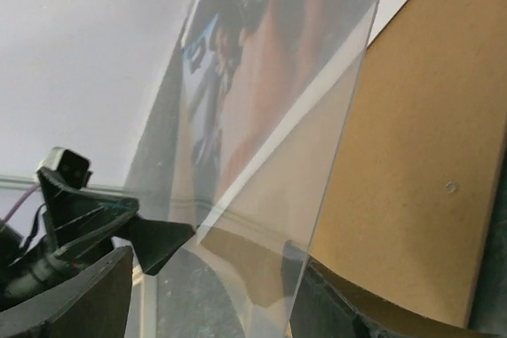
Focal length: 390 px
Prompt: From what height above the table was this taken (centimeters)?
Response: 13.0

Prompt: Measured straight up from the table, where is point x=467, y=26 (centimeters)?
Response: 0.0

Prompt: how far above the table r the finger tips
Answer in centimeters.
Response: 7.9

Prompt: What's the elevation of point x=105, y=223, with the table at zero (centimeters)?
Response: 10.0

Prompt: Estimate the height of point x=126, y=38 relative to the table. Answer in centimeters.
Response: 6.8

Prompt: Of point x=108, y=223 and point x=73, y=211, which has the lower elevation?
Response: point x=108, y=223

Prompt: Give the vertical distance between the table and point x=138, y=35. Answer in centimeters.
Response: 5.1

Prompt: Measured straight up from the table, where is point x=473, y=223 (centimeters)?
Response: 0.0

